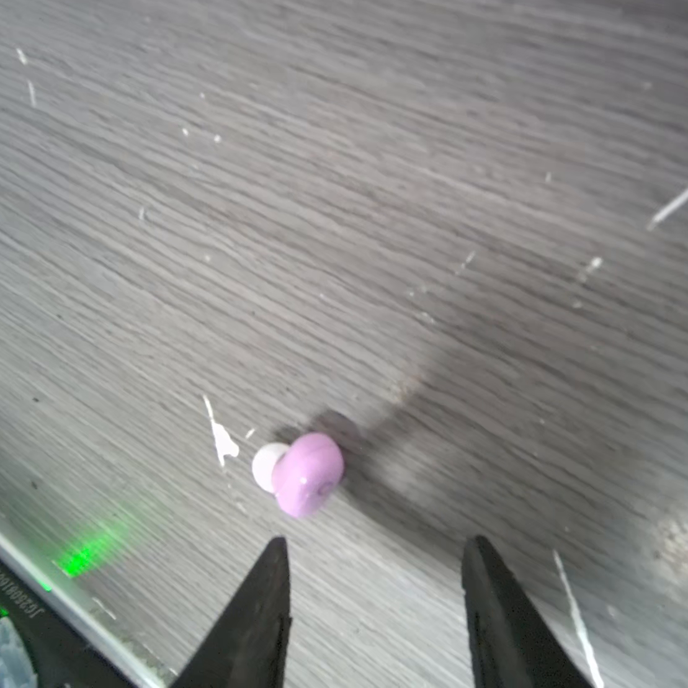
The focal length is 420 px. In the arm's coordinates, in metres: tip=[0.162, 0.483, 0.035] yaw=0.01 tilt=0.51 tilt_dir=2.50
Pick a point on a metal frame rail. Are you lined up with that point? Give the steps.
Metal frame rail: at (4, 543)
Spot straight below the gripper: (405, 513)
Error right in the image ≈ -0.184 m
Error up in the image ≈ -0.054 m
Image right, in the arm's axes = (cos(yaw), sin(yaw)) = (cos(0.01), sin(0.01)) = (1.000, 0.010)
Image up, in the arm's axes = (-sin(yaw), cos(yaw)) = (-0.010, 1.000)
Move = error right × image right + error up × image up = -0.184 × (1.000, 0.010) + (-0.054) × (-0.010, 1.000) = (-0.183, -0.056) m
New position = tip + move = (0.162, 0.483) + (-0.183, -0.056) = (-0.021, 0.427) m
Length of the move = √((-0.183)² + (-0.056)²) = 0.191 m
Lined up (within 0.02 m)? 0.191 ≥ 0.02, so no
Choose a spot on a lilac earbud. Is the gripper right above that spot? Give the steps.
Lilac earbud: at (308, 473)
Spot straight below the gripper: (405, 513)
Error right in the image ≈ -0.021 m
Error up in the image ≈ 0.013 m
Image right, in the arm's axes = (cos(yaw), sin(yaw)) = (cos(0.01), sin(0.01)) = (1.000, 0.010)
Image up, in the arm's axes = (-sin(yaw), cos(yaw)) = (-0.010, 1.000)
Move = error right × image right + error up × image up = -0.021 × (1.000, 0.010) + 0.013 × (-0.010, 1.000) = (-0.021, 0.013) m
New position = tip + move = (0.162, 0.483) + (-0.021, 0.013) = (0.141, 0.496) m
Length of the move = √((-0.021)² + 0.013²) = 0.025 m
Lined up (within 0.02 m)? 0.025 ≥ 0.02, so no
